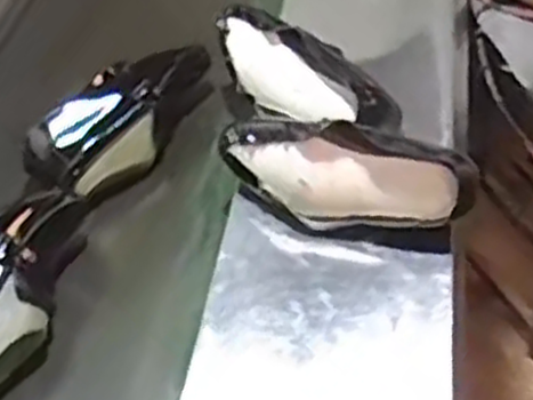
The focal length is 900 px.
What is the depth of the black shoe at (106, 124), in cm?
109.4
